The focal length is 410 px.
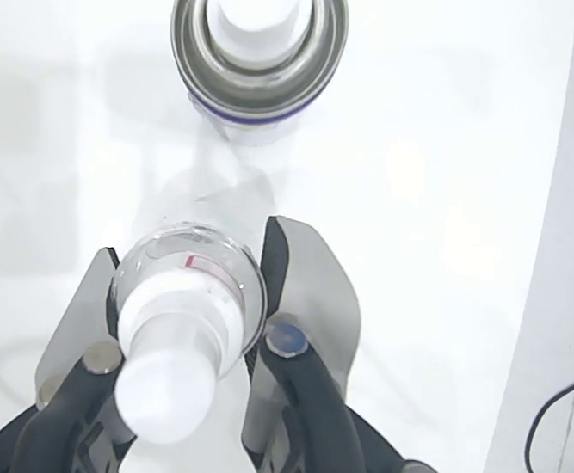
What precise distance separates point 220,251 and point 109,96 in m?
0.13

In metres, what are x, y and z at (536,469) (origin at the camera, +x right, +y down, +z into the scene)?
(0.499, 0.474, 0.907)

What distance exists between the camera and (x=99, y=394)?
75mm

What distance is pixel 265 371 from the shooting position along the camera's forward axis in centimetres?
8.6

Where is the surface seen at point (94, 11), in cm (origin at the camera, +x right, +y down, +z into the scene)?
(-8.9, -10.4, 17.9)

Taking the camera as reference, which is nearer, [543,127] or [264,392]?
[264,392]

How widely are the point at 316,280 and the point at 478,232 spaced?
12.9 cm

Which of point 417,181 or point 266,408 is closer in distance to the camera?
point 266,408

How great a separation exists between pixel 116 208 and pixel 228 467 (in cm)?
14.8

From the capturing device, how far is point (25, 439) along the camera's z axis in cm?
6.4

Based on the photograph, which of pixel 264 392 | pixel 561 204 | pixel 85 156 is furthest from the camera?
pixel 561 204

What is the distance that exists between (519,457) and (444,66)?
0.96 m

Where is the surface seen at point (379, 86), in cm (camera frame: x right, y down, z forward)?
(4.1, -6.5, 19.3)

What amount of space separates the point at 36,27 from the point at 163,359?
19.1cm

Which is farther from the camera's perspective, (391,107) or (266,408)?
(391,107)

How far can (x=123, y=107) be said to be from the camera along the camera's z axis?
0.615ft

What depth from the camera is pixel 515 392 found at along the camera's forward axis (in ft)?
2.86

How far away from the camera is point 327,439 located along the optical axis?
7.2 centimetres

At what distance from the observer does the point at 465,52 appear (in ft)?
0.63

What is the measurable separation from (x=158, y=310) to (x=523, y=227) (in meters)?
0.18

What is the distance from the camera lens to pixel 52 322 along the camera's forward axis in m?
0.20

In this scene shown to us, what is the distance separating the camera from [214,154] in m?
0.19

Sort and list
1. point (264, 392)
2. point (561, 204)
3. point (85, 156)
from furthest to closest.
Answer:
point (561, 204) > point (85, 156) > point (264, 392)
